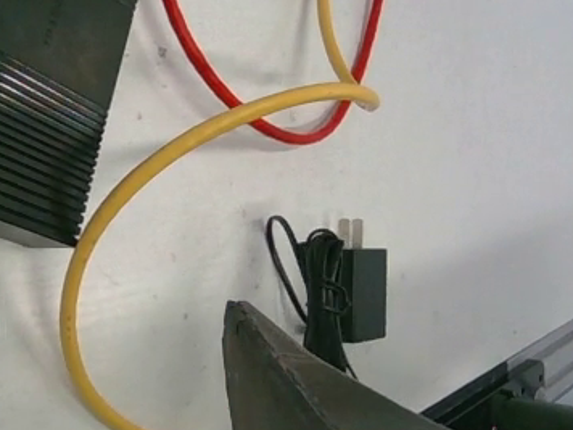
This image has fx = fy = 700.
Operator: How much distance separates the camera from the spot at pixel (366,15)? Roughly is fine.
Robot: Roughly 43 centimetres.
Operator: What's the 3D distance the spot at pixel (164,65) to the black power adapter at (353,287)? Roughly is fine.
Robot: Around 16 centimetres.
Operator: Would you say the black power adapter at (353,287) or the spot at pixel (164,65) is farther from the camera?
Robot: The farther one is the black power adapter at (353,287).
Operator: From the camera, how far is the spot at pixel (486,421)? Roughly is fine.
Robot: 54 centimetres, roughly.
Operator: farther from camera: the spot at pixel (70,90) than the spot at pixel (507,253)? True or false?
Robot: False.
